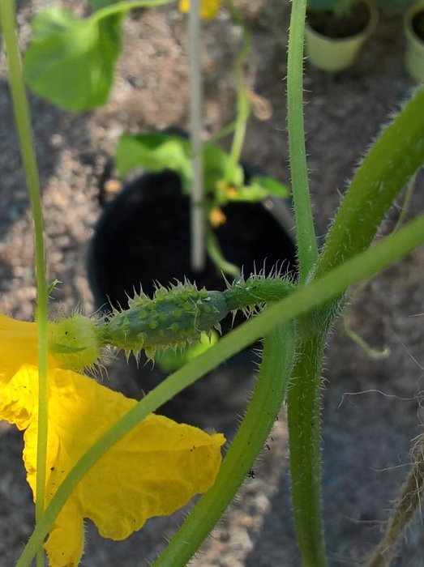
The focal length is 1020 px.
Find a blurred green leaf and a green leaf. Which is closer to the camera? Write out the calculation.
Blurred green leaf: pixel (73, 57), depth ≈ 91.4 cm
Green leaf: pixel (172, 158), depth ≈ 110.4 cm
Depths: 91.4 < 110.4
Closer to the camera: blurred green leaf
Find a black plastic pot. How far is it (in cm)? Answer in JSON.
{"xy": [165, 253], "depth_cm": 117.6}
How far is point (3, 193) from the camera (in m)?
1.334
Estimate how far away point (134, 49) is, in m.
1.464
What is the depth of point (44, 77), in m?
0.915
